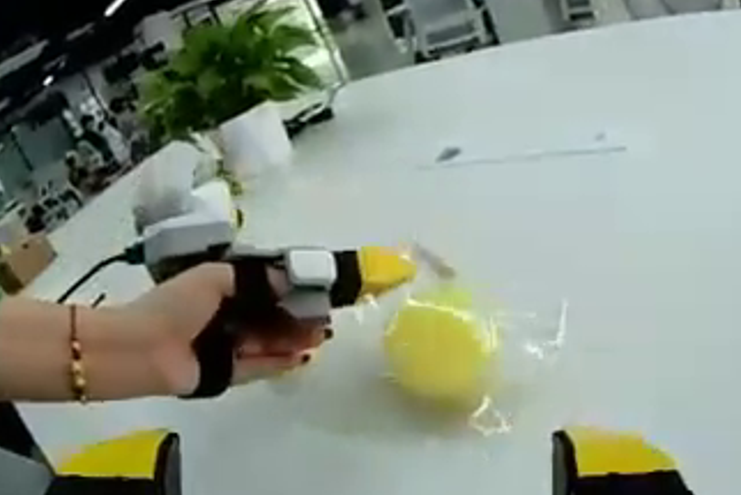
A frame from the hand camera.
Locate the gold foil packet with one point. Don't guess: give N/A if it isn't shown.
N/A
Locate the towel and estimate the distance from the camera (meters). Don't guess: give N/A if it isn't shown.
N/A
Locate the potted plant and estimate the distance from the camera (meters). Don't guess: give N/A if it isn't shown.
222,77, 0.826 m
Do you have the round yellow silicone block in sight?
yes
